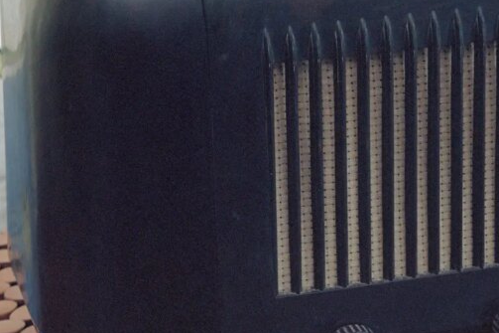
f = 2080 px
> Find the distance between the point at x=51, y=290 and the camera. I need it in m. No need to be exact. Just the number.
1.03
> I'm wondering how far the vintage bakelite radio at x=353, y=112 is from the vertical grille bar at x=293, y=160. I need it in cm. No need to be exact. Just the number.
4
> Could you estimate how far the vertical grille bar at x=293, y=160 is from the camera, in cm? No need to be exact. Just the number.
103
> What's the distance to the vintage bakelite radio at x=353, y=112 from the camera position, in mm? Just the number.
1037
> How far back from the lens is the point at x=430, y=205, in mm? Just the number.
1062
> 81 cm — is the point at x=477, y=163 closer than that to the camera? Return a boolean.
false
